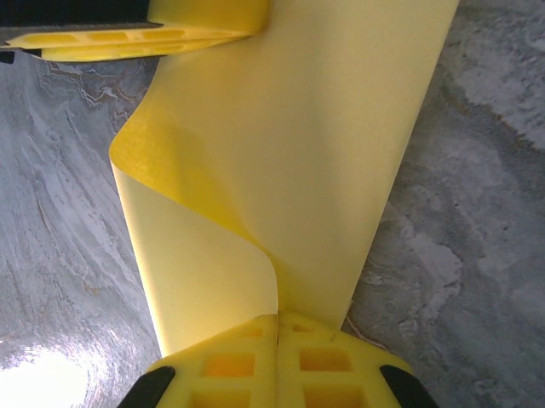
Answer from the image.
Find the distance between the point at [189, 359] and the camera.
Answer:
around 2.6 inches
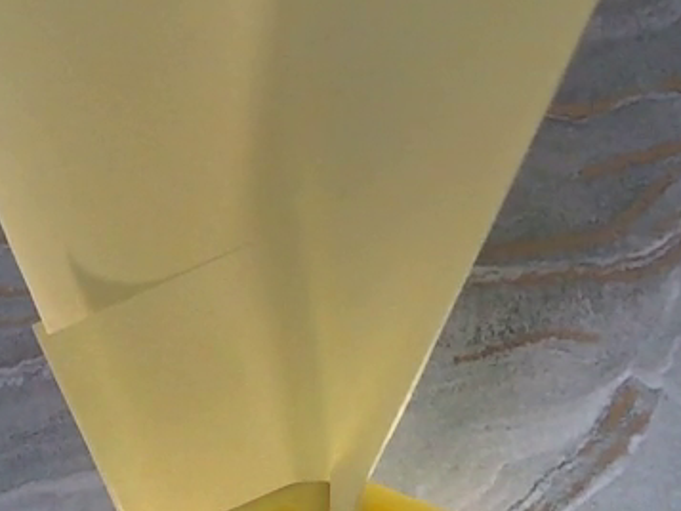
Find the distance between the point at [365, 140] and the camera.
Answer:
around 3.9 inches
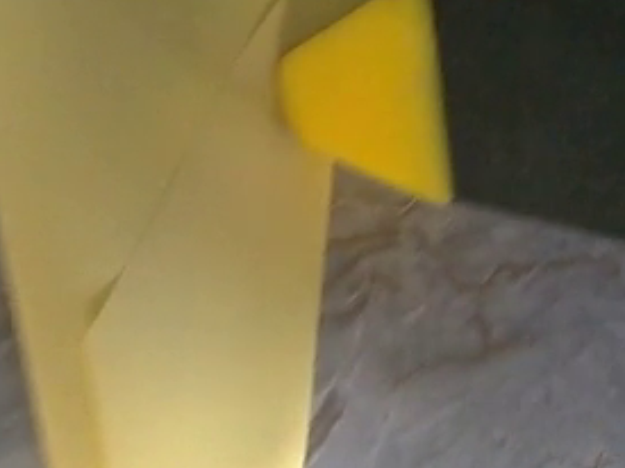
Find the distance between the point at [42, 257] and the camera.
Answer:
around 5.3 inches
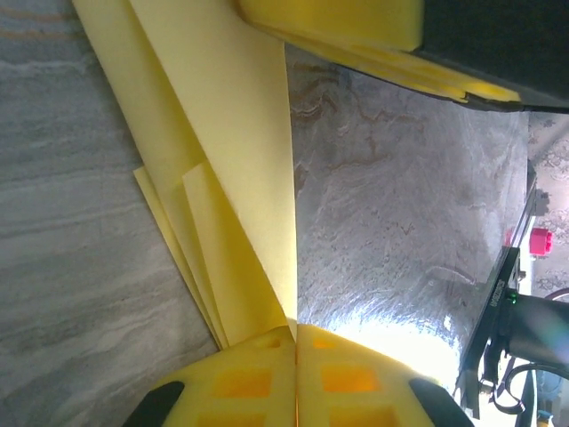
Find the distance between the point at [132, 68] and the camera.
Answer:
around 2.4 inches
